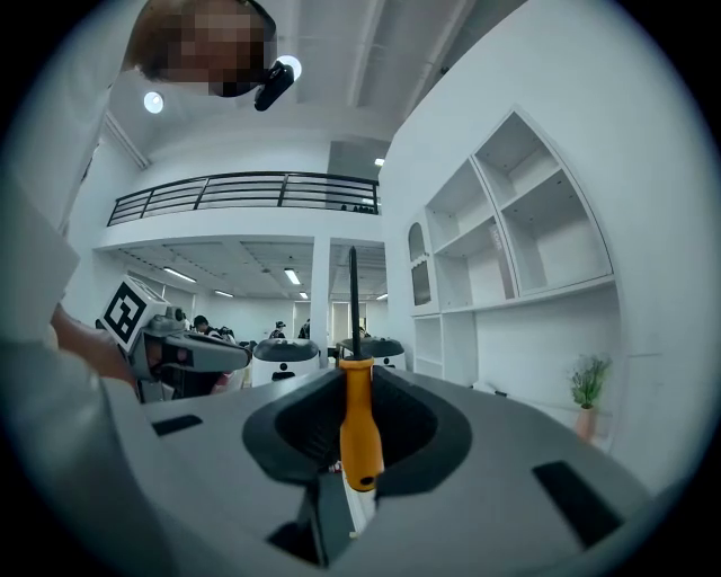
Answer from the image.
Give the pixel coordinates of a screwdriver.
Answer: 359,434
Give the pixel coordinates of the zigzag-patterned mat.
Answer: not in view
The spot at pixel 265,245 is how far from the camera? Round it. Write numbers in words.
Answer: eight feet
